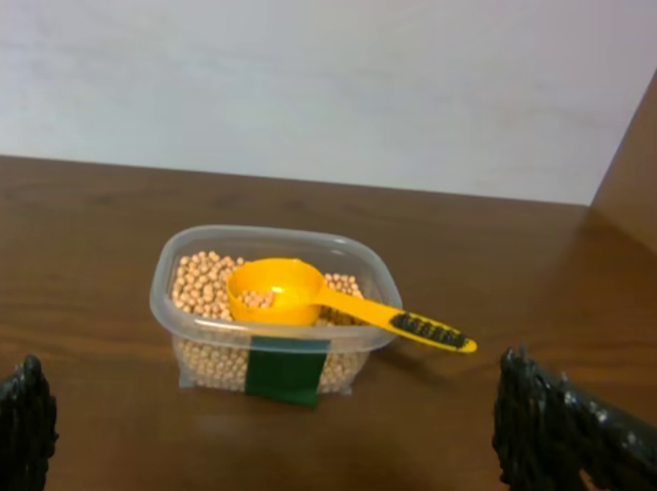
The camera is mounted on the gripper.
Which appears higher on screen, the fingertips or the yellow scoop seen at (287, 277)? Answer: the yellow scoop seen at (287, 277)
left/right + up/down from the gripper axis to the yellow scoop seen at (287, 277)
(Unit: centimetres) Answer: right by 1.4; down by 8.5
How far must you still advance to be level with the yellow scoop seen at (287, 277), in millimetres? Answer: 215
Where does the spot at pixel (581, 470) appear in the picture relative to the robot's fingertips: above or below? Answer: below
